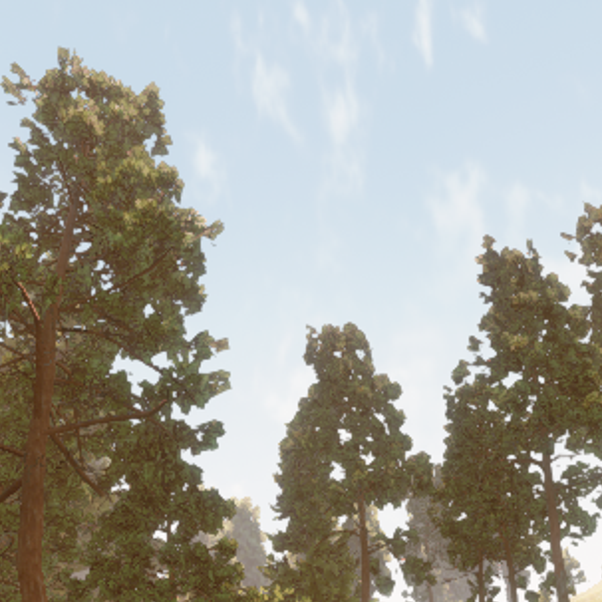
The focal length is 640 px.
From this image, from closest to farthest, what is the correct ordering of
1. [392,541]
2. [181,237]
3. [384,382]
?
[181,237] < [392,541] < [384,382]

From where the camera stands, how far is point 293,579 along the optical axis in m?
51.5

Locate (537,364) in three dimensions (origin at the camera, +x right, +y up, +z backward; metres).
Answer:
(14.52, -3.89, -37.24)

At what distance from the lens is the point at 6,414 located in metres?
45.0

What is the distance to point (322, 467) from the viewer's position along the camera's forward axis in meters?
43.5

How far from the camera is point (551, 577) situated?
38130mm

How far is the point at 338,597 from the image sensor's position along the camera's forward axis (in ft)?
162

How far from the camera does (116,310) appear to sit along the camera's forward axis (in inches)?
1506

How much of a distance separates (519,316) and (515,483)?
1105cm

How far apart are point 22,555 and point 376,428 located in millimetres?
22392

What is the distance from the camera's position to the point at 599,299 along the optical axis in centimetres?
4599

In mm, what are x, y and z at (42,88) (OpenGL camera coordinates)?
(-16903, 13656, -51021)

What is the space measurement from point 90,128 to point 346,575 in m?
37.8

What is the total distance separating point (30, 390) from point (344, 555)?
29.4 m

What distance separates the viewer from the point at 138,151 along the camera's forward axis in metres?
44.9

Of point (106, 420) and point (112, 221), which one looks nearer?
point (106, 420)

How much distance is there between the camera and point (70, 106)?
156 ft

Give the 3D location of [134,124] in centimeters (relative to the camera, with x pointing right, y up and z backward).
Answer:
(-1042, 1098, -4776)

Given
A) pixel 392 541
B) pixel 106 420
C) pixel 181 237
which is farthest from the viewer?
pixel 392 541

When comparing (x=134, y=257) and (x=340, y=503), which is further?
(x=134, y=257)

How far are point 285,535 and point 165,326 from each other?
27065 mm

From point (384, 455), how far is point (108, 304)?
796 inches

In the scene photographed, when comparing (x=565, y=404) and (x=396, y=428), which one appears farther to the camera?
(x=396, y=428)
